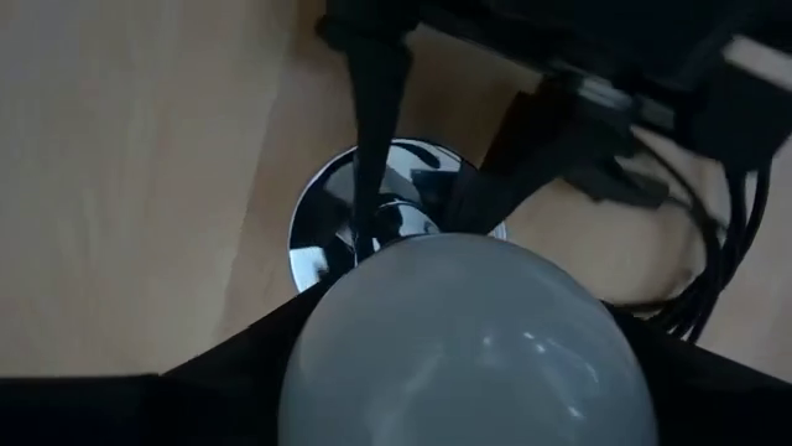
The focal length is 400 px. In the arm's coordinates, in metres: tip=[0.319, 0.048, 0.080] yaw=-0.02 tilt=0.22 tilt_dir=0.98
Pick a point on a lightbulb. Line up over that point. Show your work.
Lightbulb: at (464, 335)
Going straight down, the gripper lands at: (437, 293)
Gap right in the picture ≈ -0.006 m, after correcting for the viewing angle (in raw pixels, the point is right of the landing spot)
Gap up in the picture ≈ 0.010 m, after correcting for the viewing angle (in raw pixels, the point is below the landing spot)
Picture right, in the arm's axes = (cos(yaw), sin(yaw)) = (cos(-0.02), sin(-0.02)) = (1.000, -0.020)
Picture up, in the arm's axes = (-sin(yaw), cos(yaw)) = (0.020, 1.000)
Move = gap right × picture right + gap up × picture up = -0.006 × (1.000, -0.020) + 0.010 × (0.020, 1.000) = (-0.006, 0.010) m
Target = tip + move = (0.319, 0.048) + (-0.006, 0.010) = (0.313, 0.058) m
Distance to move = √((-0.006)² + 0.010²) = 0.012 m
Lined up before moving (within 0.02 m)? 0.012 < 0.02, so yes
